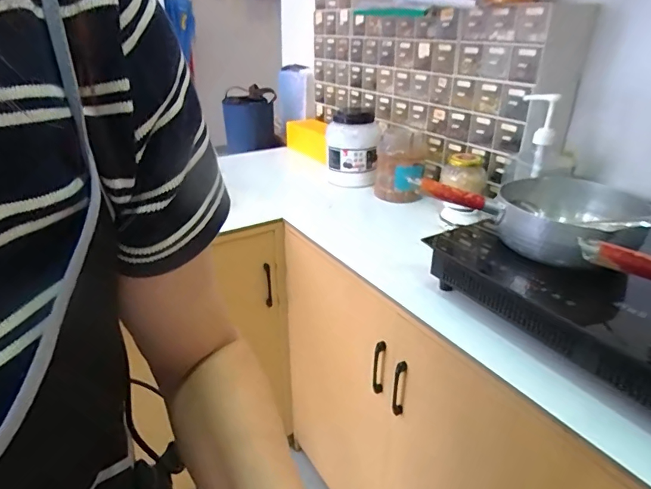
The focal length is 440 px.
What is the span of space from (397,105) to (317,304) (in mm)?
695

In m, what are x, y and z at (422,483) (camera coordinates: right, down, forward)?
(0.195, 0.478, 0.889)

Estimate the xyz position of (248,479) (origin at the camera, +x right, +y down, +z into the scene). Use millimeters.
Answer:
(-46, 141, 267)

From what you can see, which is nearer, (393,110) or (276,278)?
(276,278)

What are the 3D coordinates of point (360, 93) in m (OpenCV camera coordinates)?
(0.118, -0.509, 1.502)

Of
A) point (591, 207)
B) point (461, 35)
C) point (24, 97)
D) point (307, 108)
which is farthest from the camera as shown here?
point (307, 108)

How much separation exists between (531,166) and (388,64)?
1.989 ft

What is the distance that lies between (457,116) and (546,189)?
43.0cm

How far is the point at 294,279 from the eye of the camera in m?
1.122

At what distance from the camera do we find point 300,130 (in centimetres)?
167.8

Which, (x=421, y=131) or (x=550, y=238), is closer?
(x=550, y=238)

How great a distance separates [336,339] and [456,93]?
71.0 centimetres

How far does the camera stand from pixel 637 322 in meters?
0.673

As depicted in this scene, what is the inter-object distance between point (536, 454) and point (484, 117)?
75.0cm

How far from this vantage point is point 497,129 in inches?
42.13

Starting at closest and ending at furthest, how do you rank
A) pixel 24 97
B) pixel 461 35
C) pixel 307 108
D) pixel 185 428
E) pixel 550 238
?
1. pixel 24 97
2. pixel 185 428
3. pixel 550 238
4. pixel 461 35
5. pixel 307 108

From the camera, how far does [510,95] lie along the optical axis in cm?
101.3

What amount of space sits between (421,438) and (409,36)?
3.430 feet

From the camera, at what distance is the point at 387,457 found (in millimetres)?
943

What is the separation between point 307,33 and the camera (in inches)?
80.26

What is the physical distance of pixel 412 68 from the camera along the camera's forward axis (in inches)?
49.56

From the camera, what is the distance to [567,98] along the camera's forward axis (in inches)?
46.89

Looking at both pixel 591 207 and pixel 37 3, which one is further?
pixel 591 207
